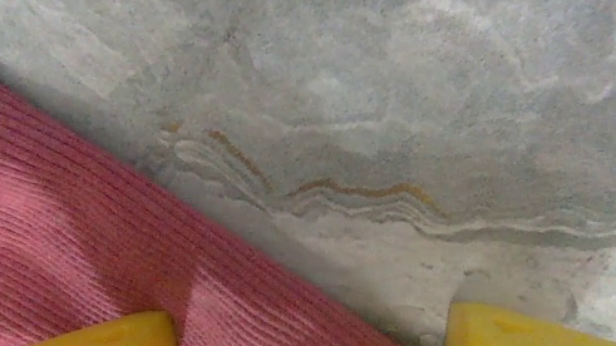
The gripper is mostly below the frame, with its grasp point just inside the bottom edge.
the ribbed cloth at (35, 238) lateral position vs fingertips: left by 0.046 metres
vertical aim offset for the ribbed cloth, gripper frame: up by 0.023 metres
